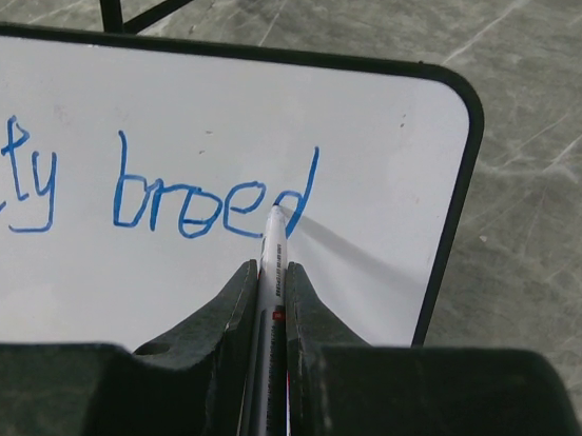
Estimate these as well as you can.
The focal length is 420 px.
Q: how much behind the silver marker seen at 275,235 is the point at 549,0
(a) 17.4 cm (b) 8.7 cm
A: (a)
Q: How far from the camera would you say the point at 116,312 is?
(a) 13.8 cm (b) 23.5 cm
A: (b)
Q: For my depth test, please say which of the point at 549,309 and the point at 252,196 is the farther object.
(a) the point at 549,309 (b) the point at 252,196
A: (a)
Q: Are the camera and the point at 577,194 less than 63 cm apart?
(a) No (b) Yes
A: (b)
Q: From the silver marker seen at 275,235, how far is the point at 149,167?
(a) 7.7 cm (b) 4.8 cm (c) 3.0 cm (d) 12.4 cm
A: (a)
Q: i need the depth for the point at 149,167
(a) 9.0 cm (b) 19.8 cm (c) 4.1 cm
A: (b)
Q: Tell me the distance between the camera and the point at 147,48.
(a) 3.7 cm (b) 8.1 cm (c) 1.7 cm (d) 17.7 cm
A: (d)
